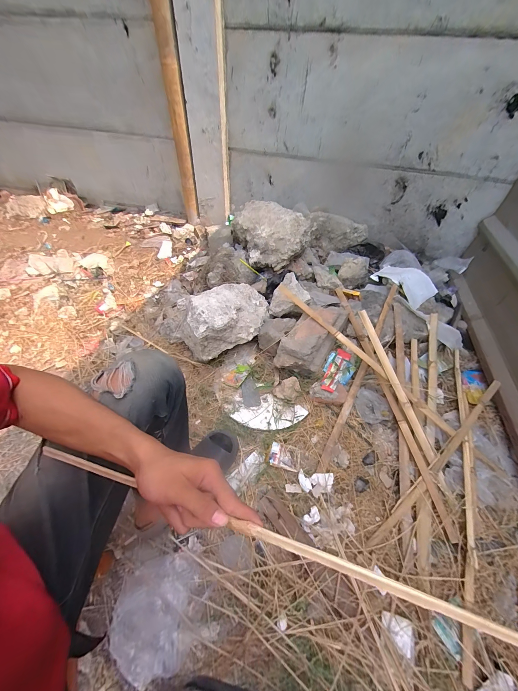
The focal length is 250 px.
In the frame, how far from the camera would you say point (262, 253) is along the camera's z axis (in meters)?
1.14

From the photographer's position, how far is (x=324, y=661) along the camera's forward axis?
1.703ft

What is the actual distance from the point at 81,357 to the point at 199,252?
2.580 feet

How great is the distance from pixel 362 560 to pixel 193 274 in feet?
4.12

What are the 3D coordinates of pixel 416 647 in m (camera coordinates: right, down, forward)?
(0.333, 0.640, 0.536)

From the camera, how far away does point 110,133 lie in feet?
4.18

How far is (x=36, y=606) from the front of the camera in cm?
31.4

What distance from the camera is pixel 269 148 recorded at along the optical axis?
1248 millimetres

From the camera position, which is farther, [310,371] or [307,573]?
[310,371]

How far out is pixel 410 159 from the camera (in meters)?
1.11

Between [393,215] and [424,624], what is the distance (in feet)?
4.93

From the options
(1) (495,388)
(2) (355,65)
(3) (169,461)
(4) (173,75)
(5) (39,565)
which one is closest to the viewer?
(3) (169,461)

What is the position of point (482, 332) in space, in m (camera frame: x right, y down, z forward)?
(0.867, -0.049, 0.982)

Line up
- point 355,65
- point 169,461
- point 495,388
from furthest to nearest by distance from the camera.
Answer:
point 355,65 > point 495,388 > point 169,461

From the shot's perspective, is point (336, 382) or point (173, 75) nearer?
point (336, 382)

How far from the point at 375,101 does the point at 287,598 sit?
166.4cm

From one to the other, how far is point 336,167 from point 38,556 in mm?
1590

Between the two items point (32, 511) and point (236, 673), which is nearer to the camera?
point (32, 511)

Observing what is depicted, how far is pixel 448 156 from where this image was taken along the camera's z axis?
1.07 m

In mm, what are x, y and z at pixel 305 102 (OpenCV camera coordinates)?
(197, -1034, 1076)

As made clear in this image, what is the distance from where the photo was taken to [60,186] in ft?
5.00

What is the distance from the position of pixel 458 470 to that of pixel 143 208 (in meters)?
1.94

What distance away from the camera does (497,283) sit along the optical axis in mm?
1059
